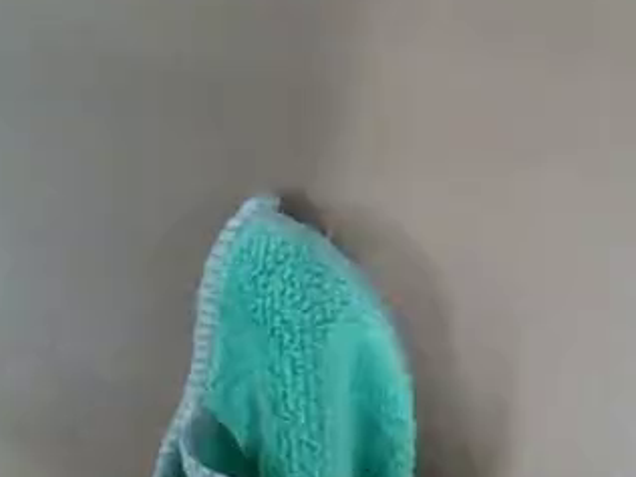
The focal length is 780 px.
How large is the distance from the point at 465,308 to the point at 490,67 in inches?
1.81

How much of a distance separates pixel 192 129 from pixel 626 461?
0.353 feet

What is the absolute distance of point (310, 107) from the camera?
156 millimetres

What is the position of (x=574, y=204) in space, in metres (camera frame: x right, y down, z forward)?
(0.048, -0.006, 0.146)

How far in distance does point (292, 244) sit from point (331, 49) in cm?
4.6

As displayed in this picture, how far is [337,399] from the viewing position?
121 millimetres

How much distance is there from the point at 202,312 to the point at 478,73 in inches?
2.69

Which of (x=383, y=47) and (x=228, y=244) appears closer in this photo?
(x=228, y=244)

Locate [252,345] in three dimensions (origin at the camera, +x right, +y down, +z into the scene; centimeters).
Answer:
(-1.0, 1.7, 12.5)

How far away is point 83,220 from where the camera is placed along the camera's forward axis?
16.6cm

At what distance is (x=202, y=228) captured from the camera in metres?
0.16

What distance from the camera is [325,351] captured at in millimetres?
122

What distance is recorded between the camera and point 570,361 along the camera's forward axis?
0.14 metres

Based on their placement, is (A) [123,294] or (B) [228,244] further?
(A) [123,294]

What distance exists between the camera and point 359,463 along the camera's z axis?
12.5 centimetres

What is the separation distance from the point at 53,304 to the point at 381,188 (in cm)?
7.4

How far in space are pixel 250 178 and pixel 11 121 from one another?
53 mm

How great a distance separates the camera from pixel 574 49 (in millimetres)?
146

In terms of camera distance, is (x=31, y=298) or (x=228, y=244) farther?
(x=31, y=298)

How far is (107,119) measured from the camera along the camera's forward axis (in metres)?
0.16

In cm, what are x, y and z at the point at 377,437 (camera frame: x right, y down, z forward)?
(1.0, 3.3, 12.6)
